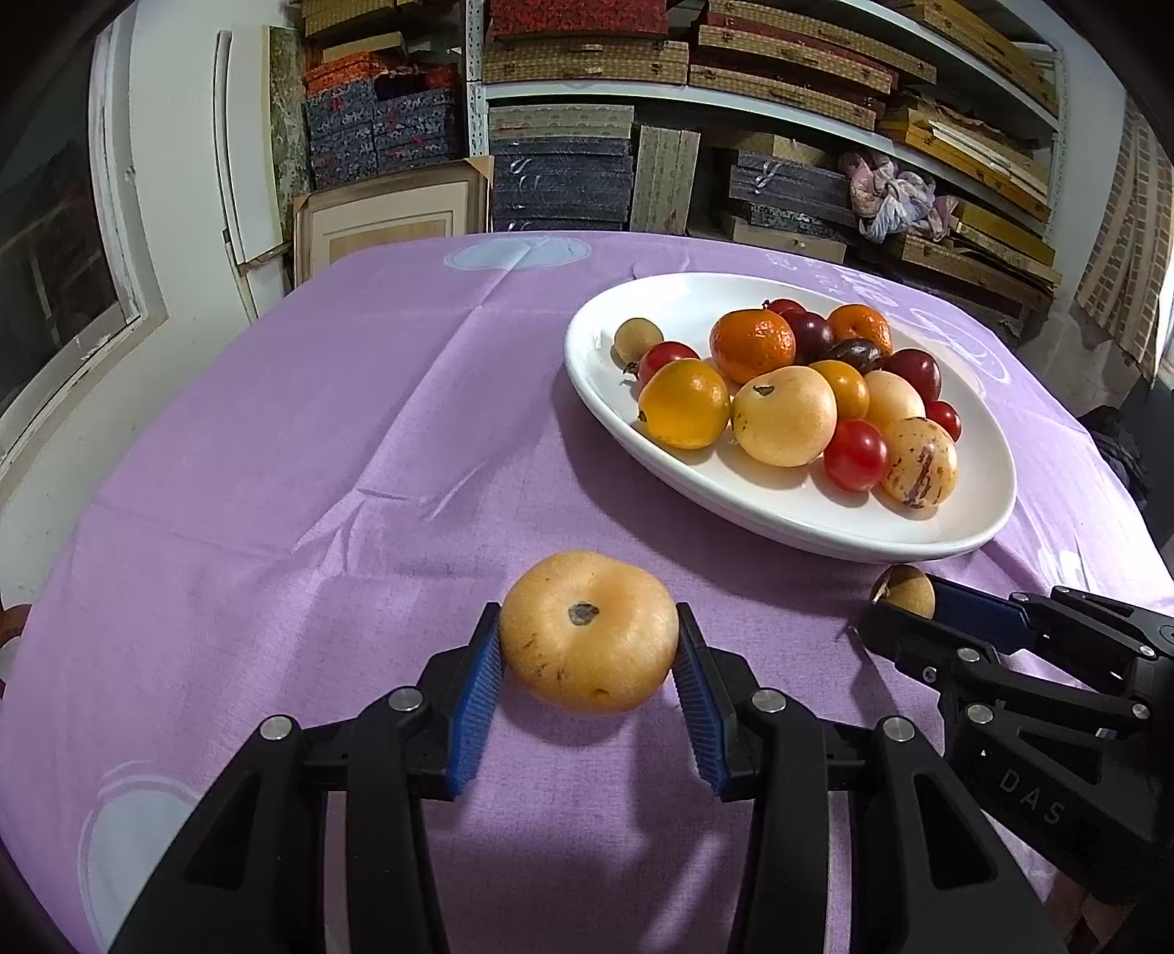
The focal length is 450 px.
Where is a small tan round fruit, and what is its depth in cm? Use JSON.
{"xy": [588, 624], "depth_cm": 10.2}
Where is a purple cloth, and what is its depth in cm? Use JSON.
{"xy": [320, 518], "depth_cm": 17.4}
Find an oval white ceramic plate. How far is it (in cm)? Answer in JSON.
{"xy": [858, 518], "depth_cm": 16.8}
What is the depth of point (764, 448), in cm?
17.2
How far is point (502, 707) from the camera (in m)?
0.125
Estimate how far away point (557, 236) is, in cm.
49.7
